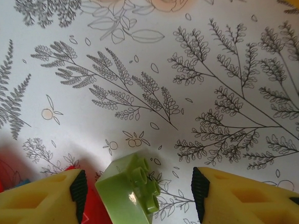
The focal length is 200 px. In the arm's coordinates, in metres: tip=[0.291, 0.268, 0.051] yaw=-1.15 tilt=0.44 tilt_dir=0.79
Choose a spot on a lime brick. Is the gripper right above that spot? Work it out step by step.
Lime brick: pixel (125, 190)
Where the gripper would land: (146, 159)
Gap right in the image: about -0.008 m
Gap up in the image: about -0.010 m
Image right, in the arm's axes = (cos(yaw), sin(yaw)) = (cos(-1.15), sin(-1.15)) = (0.408, -0.913)
Image up, in the arm's axes = (-sin(yaw), cos(yaw)) = (0.913, 0.408)
Move = gap right * image right + gap up * image up = -0.008 * (0.408, -0.913) + (-0.010) * (0.913, 0.408) = (-0.012, 0.003) m
Target = tip + move = (0.291, 0.268) + (-0.012, 0.003) = (0.279, 0.271) m
Distance to move = sqrt((-0.012)^2 + 0.003^2) = 0.012 m
Lined up (within 0.02 m)? 0.012 < 0.02, so yes
